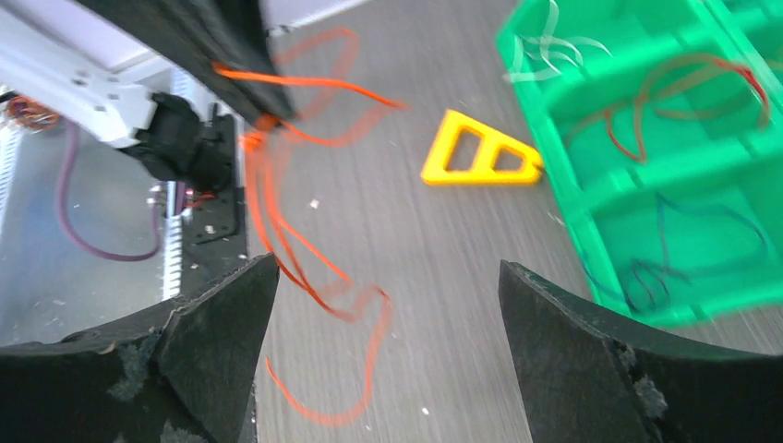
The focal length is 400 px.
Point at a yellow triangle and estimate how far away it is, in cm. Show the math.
Pixel: (458, 124)
Edges: (433, 144), (529, 184)
Apparent span = √((529 - 433)² + (184 - 144)²) = 104 px
Real span ≈ 12.1 cm
Depth = focal length · real span / apparent span = 400 · 12.1 / 104 = 46.5 cm
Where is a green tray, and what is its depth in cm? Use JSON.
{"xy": [705, 173], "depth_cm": 33.8}
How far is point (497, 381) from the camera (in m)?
0.39
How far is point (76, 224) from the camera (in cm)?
62.3
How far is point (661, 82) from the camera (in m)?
0.41
